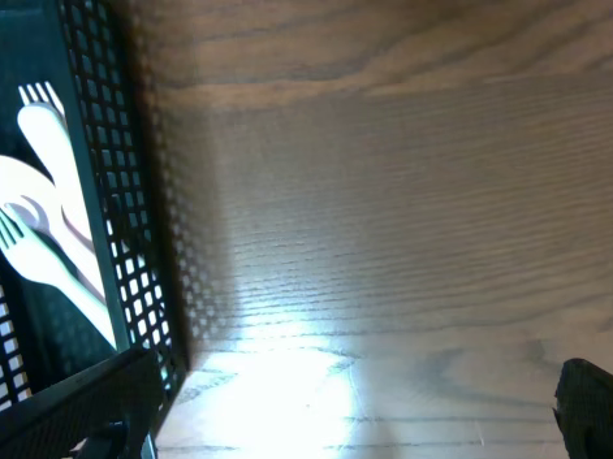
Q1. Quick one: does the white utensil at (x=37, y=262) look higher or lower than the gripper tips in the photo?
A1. Higher

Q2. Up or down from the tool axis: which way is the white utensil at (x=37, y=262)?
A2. Down

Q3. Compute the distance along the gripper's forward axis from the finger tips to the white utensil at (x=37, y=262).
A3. 157 mm

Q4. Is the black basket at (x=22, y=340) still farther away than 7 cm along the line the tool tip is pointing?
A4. Yes

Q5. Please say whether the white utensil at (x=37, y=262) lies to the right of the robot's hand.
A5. No

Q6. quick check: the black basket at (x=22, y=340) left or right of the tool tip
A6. Left

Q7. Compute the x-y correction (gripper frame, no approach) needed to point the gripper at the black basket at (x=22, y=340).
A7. Left 226 mm, down 112 mm

